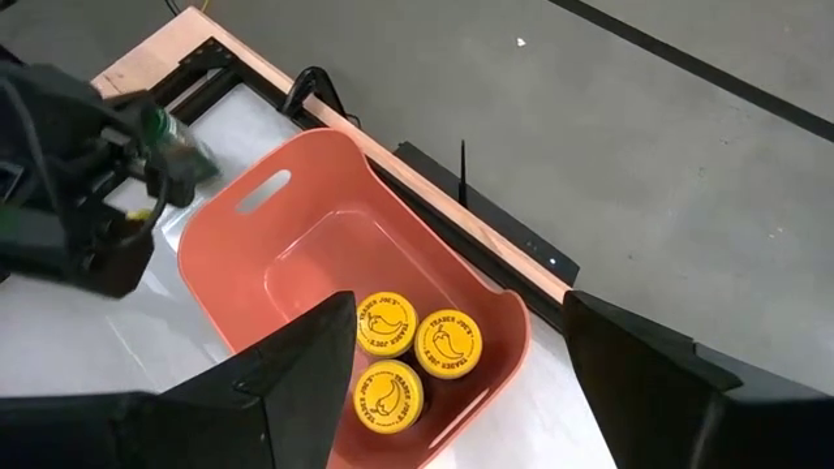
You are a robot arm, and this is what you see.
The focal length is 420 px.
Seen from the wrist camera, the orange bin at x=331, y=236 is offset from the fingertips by 4.4 in to the left.
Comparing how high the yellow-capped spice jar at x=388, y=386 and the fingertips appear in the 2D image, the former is lower.
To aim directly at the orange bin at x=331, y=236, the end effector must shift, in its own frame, down.
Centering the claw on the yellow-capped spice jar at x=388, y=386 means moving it 1.4 in to the left and 5.9 in down.
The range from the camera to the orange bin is 18.6 in.
